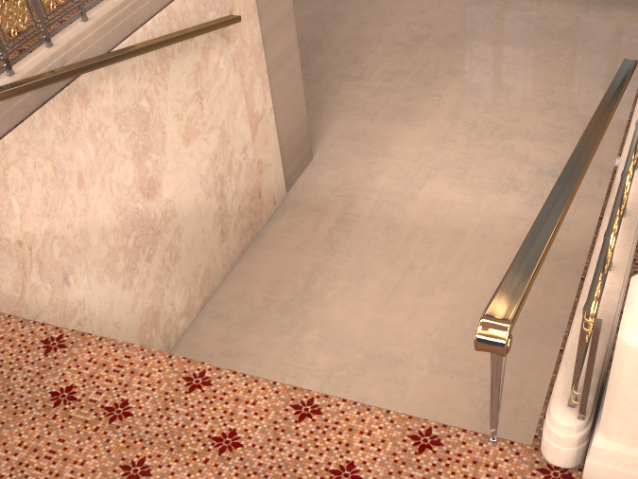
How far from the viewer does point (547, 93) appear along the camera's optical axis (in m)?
11.6

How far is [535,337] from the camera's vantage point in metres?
8.00

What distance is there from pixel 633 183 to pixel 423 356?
3.89 m

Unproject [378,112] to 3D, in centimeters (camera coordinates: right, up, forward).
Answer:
(83, 174, 1165)

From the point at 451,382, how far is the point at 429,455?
4.29m

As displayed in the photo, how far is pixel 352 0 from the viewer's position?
48.0ft

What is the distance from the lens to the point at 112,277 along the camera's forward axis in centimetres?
732

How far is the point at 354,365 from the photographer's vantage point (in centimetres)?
796

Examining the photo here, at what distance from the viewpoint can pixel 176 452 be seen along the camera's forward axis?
143 inches

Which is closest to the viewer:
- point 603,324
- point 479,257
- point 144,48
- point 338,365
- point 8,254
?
point 603,324

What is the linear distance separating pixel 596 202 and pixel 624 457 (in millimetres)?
6905

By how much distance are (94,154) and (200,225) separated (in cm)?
187

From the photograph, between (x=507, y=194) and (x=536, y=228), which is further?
(x=507, y=194)

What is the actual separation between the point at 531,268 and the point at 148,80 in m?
4.86

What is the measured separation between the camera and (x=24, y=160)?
615cm

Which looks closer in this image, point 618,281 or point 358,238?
point 618,281

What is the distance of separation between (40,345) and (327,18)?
35.6ft

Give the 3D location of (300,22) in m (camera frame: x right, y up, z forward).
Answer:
(-0.29, 3.54, 14.13)

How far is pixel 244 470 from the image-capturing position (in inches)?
138

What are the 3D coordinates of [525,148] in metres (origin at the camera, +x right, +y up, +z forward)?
(2.63, 1.16, 10.61)

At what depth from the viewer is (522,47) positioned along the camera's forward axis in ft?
41.8

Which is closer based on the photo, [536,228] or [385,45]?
[536,228]

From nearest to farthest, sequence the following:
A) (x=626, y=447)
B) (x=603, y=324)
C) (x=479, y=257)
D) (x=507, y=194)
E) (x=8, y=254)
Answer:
(x=626, y=447), (x=603, y=324), (x=8, y=254), (x=479, y=257), (x=507, y=194)
